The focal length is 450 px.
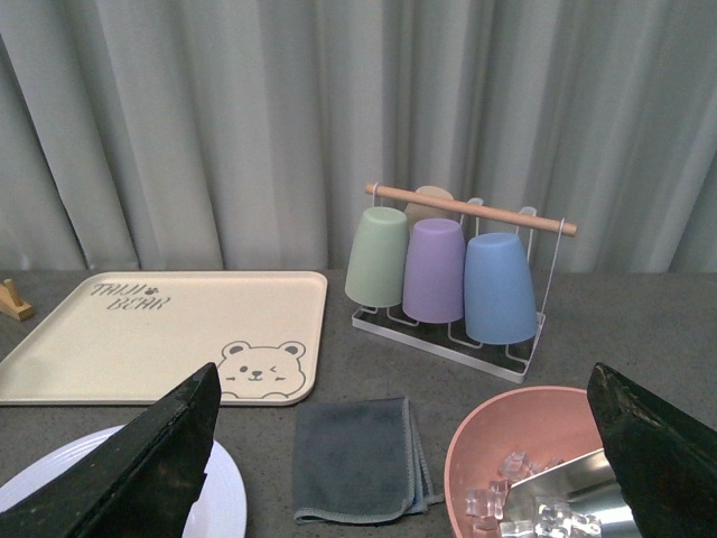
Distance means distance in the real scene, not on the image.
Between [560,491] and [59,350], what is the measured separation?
60.1 cm

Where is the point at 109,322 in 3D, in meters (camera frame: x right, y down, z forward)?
(-0.356, 0.068, 0.631)

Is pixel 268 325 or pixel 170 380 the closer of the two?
pixel 170 380

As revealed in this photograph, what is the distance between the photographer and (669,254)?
725 mm

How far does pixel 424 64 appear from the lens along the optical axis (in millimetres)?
623

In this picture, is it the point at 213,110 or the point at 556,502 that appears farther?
the point at 213,110

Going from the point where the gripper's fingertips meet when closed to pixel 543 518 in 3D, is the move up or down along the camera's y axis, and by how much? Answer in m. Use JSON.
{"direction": "down", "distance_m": 0.156}

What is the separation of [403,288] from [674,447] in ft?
1.531

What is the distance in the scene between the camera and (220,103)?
61.8cm

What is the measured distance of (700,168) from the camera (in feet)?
2.115

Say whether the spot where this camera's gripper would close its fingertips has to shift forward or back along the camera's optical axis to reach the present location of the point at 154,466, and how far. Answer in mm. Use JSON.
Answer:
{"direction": "back", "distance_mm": 27}

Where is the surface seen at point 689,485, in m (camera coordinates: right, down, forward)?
(0.055, 0.035, 0.074)

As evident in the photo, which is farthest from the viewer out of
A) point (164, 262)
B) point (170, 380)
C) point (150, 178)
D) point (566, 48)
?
point (164, 262)

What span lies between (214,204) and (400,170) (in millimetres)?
298

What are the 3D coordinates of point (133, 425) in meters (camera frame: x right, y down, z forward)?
(-0.040, 0.027, 0.078)

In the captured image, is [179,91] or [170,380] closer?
[170,380]

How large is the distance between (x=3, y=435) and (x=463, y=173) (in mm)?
663

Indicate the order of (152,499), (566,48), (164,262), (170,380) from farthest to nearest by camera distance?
(164,262), (566,48), (170,380), (152,499)

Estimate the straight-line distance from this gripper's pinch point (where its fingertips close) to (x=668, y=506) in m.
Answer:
0.055

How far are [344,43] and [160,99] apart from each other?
0.846 ft

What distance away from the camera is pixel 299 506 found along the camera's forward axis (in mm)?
384

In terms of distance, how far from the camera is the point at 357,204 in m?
0.700

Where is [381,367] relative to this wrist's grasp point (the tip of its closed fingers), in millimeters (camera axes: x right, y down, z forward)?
(19, 90, 444)

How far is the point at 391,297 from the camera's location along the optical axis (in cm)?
54.8

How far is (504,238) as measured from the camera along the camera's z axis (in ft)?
1.563

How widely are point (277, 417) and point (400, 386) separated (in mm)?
143

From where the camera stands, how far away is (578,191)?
0.696 m
